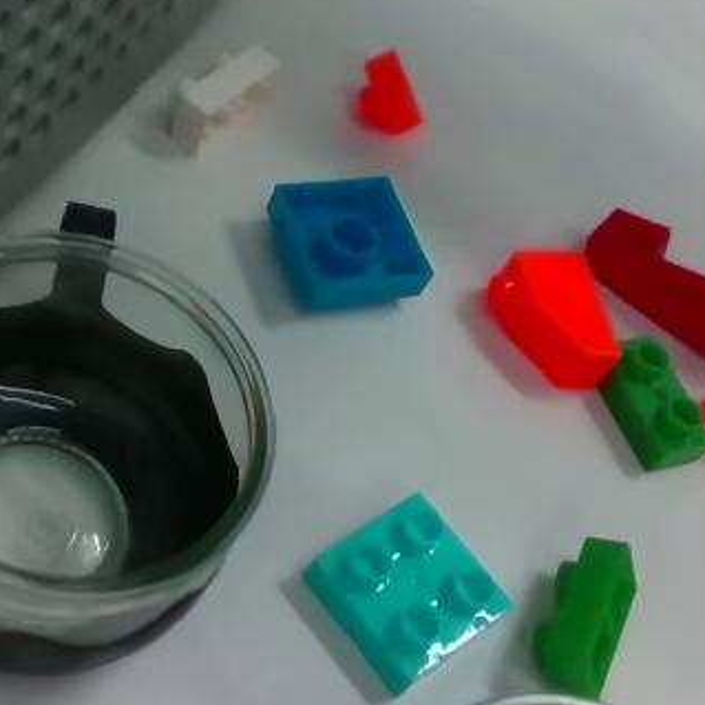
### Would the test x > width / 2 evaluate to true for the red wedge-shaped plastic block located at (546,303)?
yes

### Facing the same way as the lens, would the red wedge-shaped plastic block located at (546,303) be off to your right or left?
right

